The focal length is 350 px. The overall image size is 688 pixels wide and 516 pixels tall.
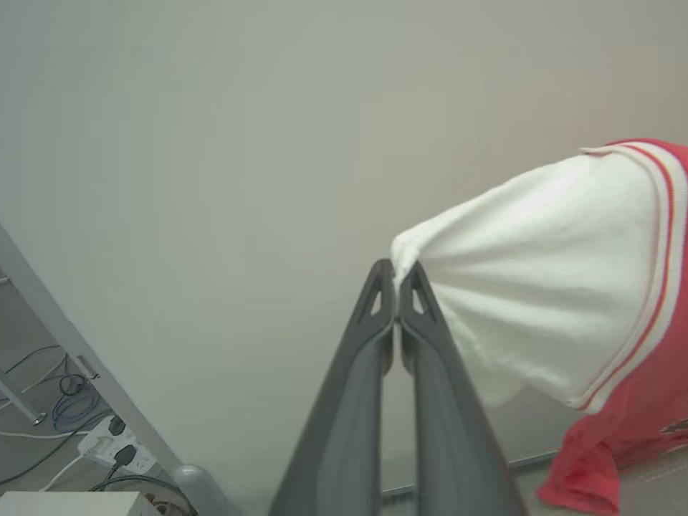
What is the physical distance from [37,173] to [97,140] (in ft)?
0.202

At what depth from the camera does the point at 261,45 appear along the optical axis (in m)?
0.238

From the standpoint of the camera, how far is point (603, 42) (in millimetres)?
235

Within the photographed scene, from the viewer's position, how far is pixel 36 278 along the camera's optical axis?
0.336 meters

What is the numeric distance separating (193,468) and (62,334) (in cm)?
24.2

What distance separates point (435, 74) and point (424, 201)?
3.94 inches

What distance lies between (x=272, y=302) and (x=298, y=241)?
72 mm

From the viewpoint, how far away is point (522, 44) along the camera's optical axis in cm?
23.6

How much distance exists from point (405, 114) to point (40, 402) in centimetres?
128.1

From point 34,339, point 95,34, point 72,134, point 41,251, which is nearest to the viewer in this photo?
point 95,34

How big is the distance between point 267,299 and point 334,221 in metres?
0.104

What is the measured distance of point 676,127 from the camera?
26.5 cm

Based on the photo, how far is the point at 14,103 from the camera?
0.849 feet

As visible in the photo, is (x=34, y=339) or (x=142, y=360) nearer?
(x=142, y=360)

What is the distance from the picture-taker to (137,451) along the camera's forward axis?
79.6 cm

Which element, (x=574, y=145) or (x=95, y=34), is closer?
(x=95, y=34)

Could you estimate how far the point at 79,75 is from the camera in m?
0.248

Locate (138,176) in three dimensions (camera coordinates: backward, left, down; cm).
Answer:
(-28.9, 16.1, -6.5)

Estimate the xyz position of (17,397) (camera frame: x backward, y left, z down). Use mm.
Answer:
(-942, 826, 354)

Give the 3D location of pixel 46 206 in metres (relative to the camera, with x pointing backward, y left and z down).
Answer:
(-0.302, 0.242, -0.043)

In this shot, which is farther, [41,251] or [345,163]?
[41,251]

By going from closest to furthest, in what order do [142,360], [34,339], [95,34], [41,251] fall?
[95,34] → [41,251] → [142,360] → [34,339]

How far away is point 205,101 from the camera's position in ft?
0.847
